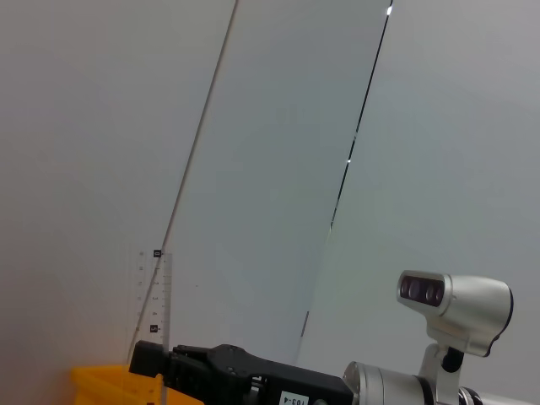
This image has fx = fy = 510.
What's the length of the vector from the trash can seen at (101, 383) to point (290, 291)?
Around 41.6 cm.

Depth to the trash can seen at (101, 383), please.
Around 44.3 cm.

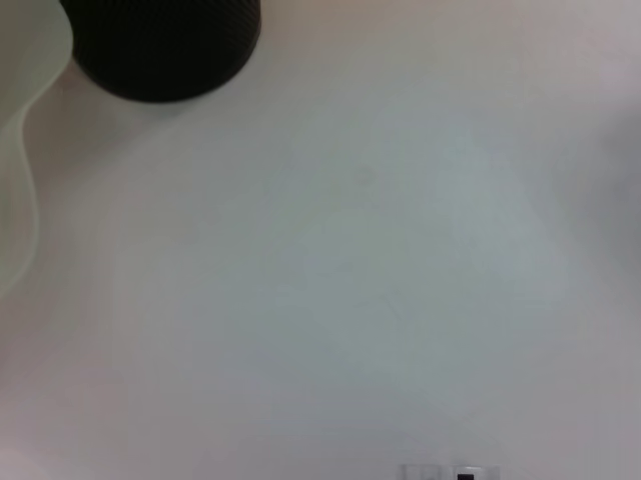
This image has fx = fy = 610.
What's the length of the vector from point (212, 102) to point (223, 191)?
Around 3.9 cm.

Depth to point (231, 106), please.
Around 24.4 cm.

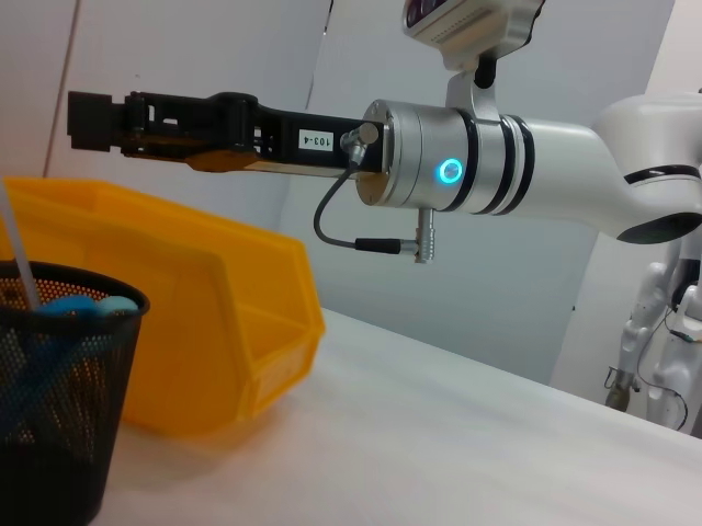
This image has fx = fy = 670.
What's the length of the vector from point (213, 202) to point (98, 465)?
Around 45.0 cm.

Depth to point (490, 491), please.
Around 45.2 cm.

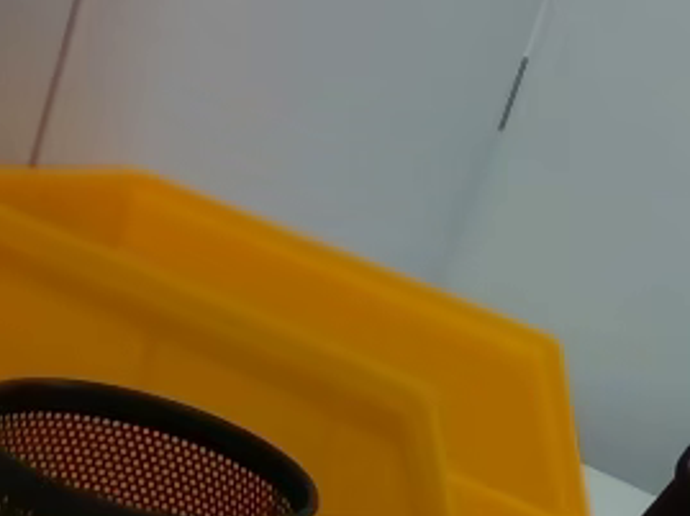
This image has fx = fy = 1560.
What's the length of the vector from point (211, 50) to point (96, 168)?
Around 7.4 cm.

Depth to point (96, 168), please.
Around 60.1 cm.

